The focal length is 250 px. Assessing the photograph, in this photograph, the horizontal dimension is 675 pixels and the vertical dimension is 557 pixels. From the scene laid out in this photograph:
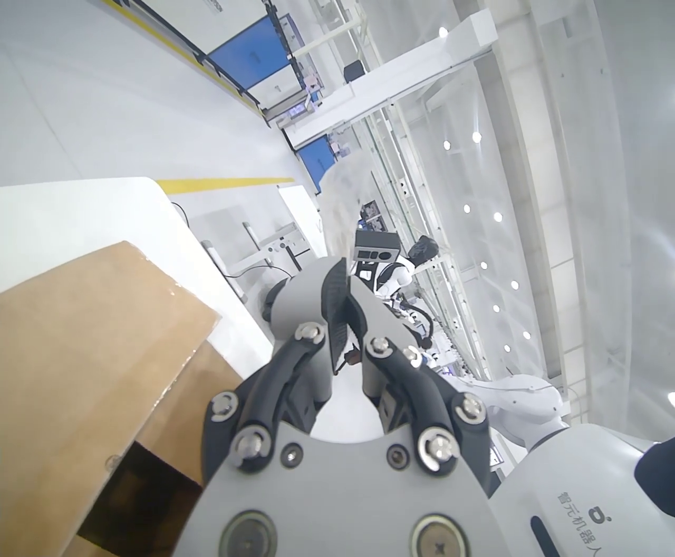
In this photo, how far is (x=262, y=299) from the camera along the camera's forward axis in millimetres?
2086

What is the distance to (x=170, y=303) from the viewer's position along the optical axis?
23.1 centimetres

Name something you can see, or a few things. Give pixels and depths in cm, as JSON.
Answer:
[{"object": "tape", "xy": [343, 201], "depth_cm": 12.4}, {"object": "box", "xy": [95, 317], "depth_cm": 17.6}]

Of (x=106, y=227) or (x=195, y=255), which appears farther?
(x=195, y=255)

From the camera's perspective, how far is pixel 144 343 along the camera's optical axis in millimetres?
192

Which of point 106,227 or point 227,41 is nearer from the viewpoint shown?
point 106,227

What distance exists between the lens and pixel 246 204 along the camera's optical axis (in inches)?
101.59

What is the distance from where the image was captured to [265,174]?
11.795 feet

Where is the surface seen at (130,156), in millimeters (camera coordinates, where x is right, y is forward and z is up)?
(-1227, 1365, 697)

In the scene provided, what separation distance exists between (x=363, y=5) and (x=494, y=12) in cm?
255.6

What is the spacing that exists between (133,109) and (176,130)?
39.5cm

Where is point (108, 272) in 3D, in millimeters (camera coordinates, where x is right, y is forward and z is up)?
(-198, 200, 5)

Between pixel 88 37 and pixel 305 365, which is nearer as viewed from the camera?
pixel 305 365

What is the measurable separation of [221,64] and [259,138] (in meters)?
1.049

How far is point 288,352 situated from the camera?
8.3 cm

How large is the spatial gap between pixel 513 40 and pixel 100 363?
542.1cm

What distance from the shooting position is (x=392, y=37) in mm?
4674

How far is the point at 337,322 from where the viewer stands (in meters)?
0.112
